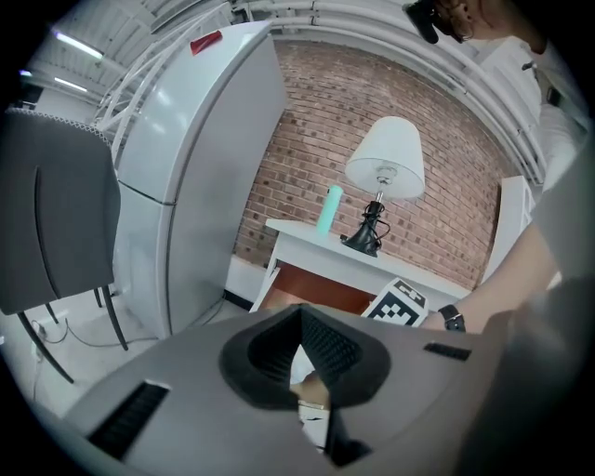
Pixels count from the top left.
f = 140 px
(1) what's the real distance the point at (258, 219) to the point at (259, 250)
Measure in centimeters. Leave out the unit.
Solution: 20.6
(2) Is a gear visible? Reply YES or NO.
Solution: NO.
